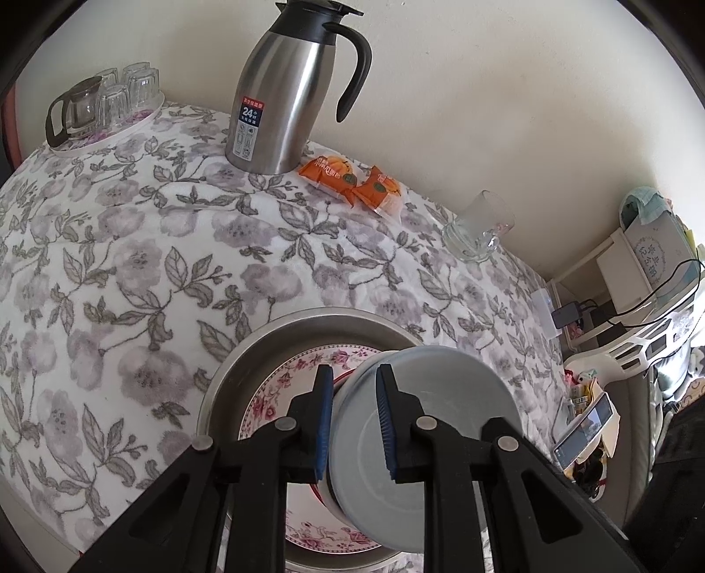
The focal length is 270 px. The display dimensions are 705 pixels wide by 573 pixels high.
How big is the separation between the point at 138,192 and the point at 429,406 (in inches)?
16.13

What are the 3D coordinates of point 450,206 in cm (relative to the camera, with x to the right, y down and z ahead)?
(22.6, -21.7, 55.5)

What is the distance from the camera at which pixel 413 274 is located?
37.3cm

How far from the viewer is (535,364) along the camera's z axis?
42.5 cm

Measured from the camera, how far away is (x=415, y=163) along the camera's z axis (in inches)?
19.12

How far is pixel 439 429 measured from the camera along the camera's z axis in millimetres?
75

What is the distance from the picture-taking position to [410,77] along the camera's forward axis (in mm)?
339

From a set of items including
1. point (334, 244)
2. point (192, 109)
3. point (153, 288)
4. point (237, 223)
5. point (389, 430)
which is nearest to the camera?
point (389, 430)

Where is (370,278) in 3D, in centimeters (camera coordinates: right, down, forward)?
(2.5, -3.2, 34.7)

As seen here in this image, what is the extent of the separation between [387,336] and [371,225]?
0.669 ft

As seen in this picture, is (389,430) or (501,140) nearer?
(389,430)

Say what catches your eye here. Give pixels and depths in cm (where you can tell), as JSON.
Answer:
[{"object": "pale blue bowl", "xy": [457, 400], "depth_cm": 14.9}, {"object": "metal basin", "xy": [264, 352], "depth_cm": 20.0}, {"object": "glass mug", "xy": [477, 232]}, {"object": "steel thermos", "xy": [282, 97], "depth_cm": 25.9}, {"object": "flower-patterned desk", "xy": [131, 264], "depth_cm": 22.3}]

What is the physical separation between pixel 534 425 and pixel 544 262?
477 millimetres

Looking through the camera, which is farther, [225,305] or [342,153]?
[342,153]

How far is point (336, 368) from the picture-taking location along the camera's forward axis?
9.11 inches

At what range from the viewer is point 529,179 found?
446mm

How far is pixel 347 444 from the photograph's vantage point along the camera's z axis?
11.5cm

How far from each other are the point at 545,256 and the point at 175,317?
2.679 ft
